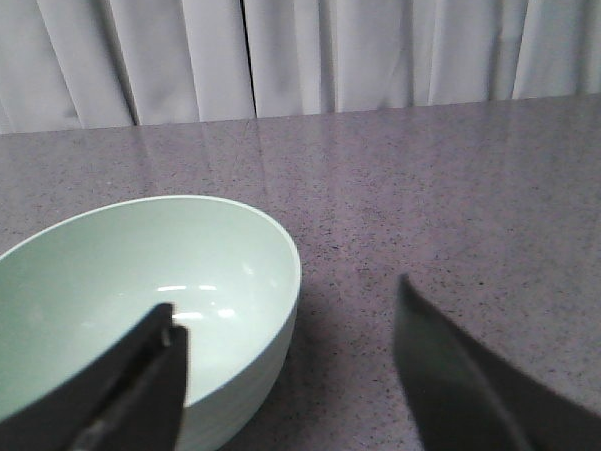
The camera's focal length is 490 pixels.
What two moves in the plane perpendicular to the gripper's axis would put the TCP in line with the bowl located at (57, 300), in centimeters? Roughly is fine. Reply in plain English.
The in-plane displacement from the gripper axis to the bowl located at (57, 300) amounts to 16 cm left and 11 cm down.
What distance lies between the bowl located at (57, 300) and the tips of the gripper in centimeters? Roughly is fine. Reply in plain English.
Distance from the claw tips to the bowl located at (57, 300) is estimated at 27 cm.
